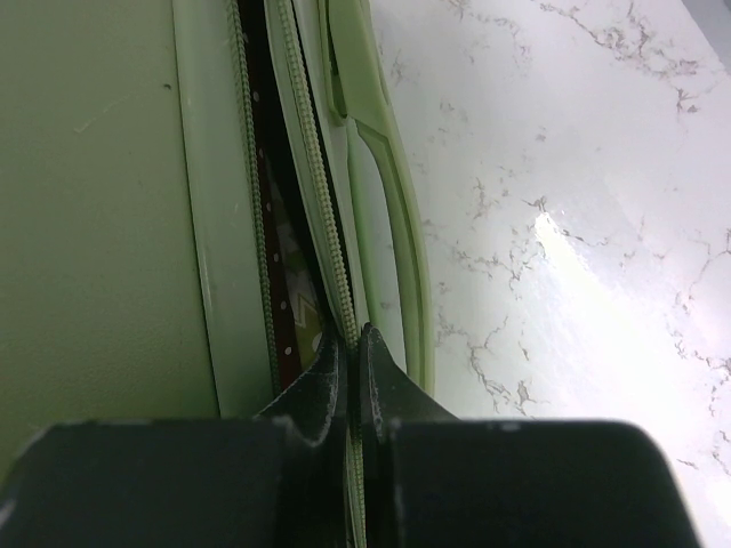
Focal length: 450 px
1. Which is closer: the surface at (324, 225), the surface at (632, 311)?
surface at (324, 225)
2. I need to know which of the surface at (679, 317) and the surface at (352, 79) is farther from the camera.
surface at (679, 317)
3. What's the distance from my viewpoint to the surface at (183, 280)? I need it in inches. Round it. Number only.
5
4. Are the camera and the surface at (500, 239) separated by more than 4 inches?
Yep
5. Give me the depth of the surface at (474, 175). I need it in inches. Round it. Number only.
9
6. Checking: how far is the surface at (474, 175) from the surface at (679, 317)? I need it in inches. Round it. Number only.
5
